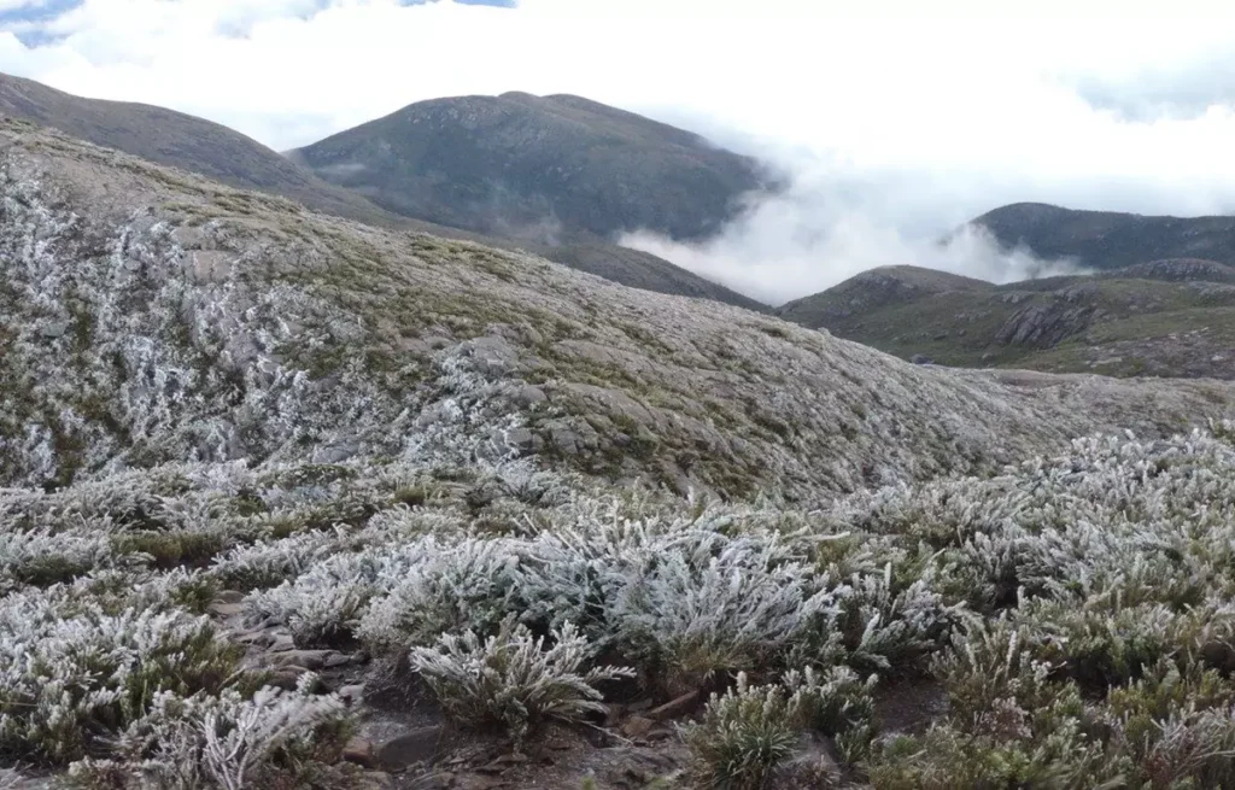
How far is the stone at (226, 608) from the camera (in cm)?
636.7
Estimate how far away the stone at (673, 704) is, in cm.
444.9
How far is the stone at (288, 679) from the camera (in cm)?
468.0
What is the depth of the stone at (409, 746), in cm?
410.2
